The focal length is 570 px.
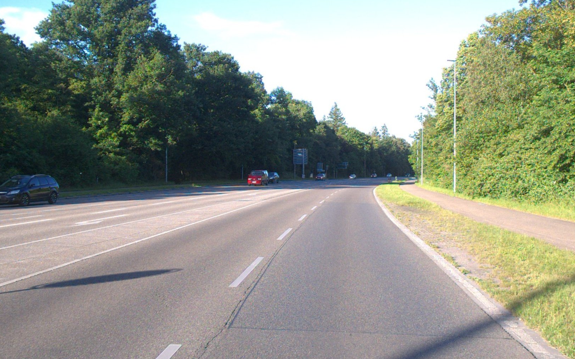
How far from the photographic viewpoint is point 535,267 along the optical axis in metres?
9.84

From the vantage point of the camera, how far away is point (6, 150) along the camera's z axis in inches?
1693

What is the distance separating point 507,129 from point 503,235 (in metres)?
22.7

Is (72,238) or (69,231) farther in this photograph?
(69,231)

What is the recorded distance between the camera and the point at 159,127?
7412 cm

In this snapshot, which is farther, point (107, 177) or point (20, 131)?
point (107, 177)

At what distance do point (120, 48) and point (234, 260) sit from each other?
180ft

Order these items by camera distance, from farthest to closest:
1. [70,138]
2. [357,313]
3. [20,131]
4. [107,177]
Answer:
1. [107,177]
2. [70,138]
3. [20,131]
4. [357,313]

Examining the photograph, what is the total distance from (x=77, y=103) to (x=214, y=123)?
1704 centimetres

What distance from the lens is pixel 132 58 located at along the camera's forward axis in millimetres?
62003

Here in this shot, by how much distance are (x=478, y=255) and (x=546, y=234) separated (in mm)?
4790

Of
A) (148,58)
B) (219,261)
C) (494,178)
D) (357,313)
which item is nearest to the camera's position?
(357,313)

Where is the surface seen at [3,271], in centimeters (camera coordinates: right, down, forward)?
(-448, 139, 930)

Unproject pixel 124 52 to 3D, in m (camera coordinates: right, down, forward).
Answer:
(-17.18, -12.77, 61.13)

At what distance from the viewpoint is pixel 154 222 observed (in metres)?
18.8

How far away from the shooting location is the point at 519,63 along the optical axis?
4081 cm

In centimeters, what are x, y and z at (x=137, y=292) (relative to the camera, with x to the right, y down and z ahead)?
(-198, 143, 770)

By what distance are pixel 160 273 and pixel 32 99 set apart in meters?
55.4

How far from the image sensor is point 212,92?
77.3 meters

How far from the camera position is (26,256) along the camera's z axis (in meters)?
11.0

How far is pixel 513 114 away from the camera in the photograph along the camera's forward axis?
3702 centimetres

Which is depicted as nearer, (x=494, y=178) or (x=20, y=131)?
(x=494, y=178)

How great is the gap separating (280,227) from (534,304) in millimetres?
11025
